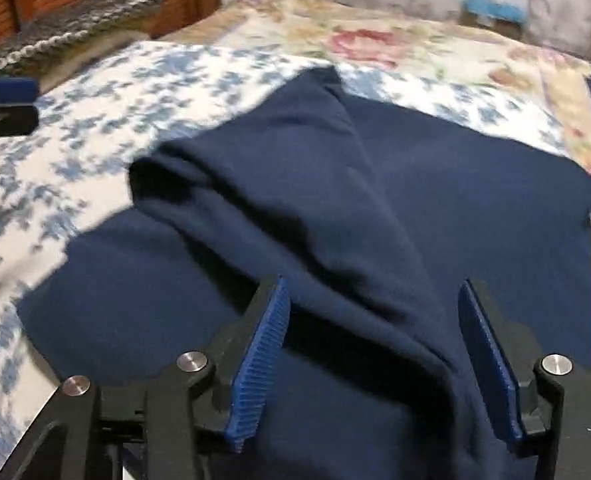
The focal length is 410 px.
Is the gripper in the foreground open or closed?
It is open.
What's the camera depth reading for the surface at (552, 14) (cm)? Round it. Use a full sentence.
The distance from the camera to the surface at (552, 14) is 150 centimeters.
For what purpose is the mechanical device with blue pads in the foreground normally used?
Grasping and holding objects.
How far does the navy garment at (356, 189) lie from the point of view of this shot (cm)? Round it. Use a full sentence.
In this image, the depth of the navy garment at (356, 189) is roughly 22 centimeters.
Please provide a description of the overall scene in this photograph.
A rumpled piece of dark navy fabric, apparently a garment, lies partly folded over itself on a white cloth with a blue floral pattern. Another floral fabric in cream and pink tones is visible in the background. Black mechanical gripper fingers with blue pads extend into the foreground.
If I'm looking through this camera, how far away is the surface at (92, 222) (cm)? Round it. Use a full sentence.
The camera sees the surface at (92, 222) at a depth of 27 centimeters.
